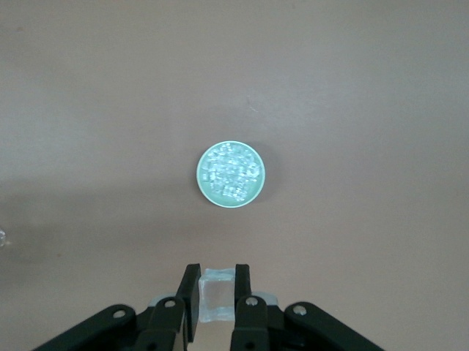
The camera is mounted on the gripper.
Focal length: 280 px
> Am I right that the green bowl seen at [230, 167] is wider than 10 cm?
Yes.
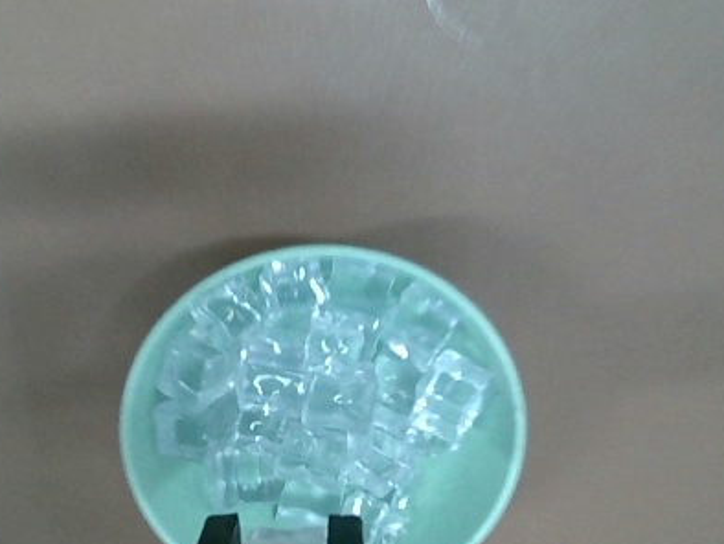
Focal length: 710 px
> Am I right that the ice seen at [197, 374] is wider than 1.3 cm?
Yes.
